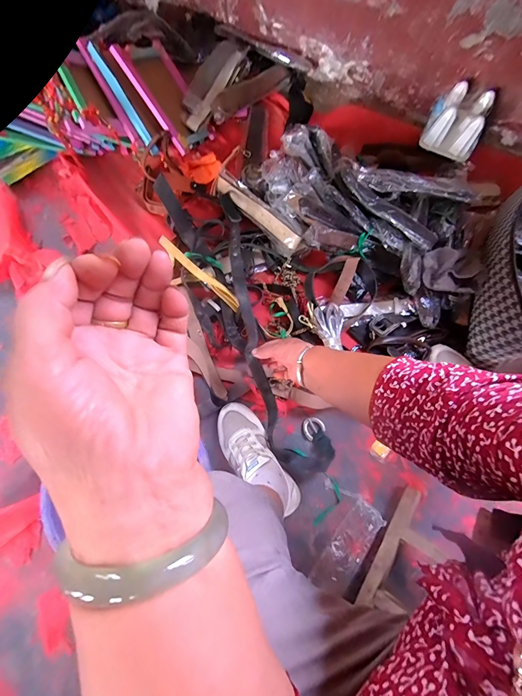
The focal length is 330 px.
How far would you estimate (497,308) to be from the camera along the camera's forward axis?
62.3 cm

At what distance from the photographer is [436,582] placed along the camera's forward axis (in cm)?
20.8

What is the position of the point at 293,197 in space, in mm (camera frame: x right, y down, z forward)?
(67, -309, 668)

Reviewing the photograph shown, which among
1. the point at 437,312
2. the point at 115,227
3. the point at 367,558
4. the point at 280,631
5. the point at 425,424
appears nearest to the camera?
the point at 280,631

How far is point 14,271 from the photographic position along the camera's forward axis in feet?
2.424

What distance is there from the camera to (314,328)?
0.685 metres

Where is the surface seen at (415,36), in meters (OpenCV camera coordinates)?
(0.340, -0.687, 0.720)

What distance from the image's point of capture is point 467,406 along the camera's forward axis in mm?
269

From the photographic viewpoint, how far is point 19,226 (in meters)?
0.779

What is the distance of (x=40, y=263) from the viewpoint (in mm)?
751

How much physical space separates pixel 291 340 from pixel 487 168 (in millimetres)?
760

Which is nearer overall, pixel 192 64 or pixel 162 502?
pixel 162 502

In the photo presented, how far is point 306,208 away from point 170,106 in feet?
1.354

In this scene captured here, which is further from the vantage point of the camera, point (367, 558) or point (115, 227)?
point (115, 227)

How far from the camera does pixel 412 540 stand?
624 mm

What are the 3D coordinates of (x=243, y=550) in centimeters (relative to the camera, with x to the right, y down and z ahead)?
(-1.6, 18.8, 30.3)

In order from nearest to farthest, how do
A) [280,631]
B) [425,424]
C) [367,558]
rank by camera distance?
[280,631] → [425,424] → [367,558]

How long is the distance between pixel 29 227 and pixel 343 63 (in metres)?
0.883

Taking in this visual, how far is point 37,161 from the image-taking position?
2.612ft

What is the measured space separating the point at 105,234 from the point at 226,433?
554 mm

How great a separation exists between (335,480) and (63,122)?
0.928 meters

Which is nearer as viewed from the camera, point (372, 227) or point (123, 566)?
point (123, 566)

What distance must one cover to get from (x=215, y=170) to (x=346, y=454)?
29.22 inches
